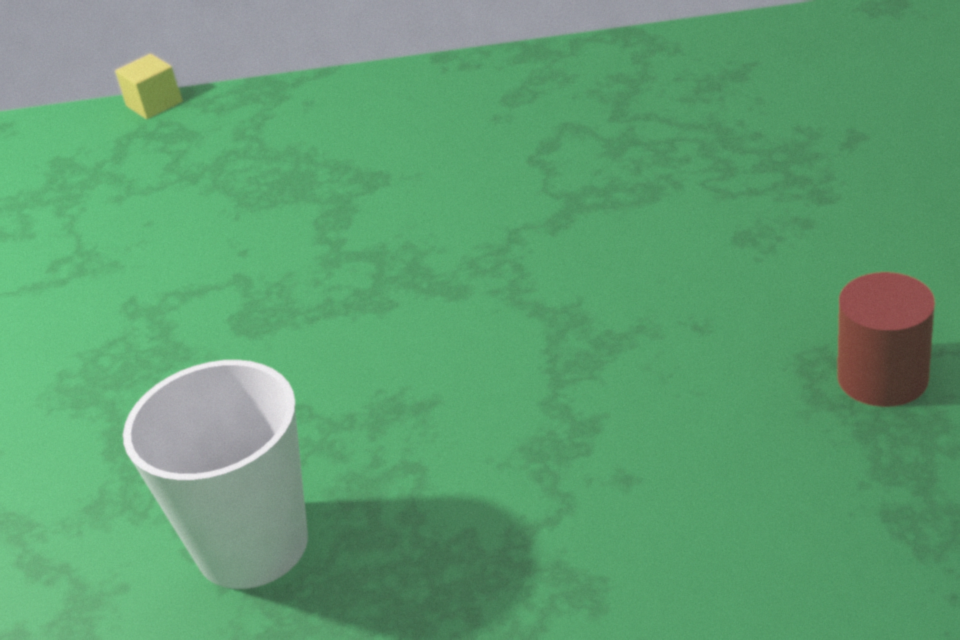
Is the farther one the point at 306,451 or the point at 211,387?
the point at 306,451

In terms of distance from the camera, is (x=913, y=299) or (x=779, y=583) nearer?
(x=779, y=583)

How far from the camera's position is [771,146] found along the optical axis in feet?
2.85

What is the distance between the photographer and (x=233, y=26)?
2.93 m

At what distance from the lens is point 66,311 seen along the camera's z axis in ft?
2.74

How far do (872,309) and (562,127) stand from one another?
296 millimetres

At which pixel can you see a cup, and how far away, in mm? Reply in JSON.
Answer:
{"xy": [236, 502], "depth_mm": 614}

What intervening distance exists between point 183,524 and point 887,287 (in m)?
0.33

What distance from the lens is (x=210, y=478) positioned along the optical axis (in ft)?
1.97

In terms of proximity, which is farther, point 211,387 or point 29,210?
point 29,210

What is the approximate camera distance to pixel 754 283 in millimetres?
774

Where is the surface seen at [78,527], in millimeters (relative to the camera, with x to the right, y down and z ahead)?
(-189, 98, 701)

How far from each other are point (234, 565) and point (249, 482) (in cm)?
5.4

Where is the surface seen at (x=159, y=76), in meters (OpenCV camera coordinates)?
(-0.212, -0.161, 0.984)

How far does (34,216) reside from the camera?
918 mm

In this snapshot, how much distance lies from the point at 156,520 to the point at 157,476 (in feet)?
0.33

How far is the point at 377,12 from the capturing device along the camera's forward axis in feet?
9.50

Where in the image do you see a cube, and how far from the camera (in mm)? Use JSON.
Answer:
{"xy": [149, 86], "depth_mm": 983}

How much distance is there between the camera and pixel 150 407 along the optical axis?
0.64 m
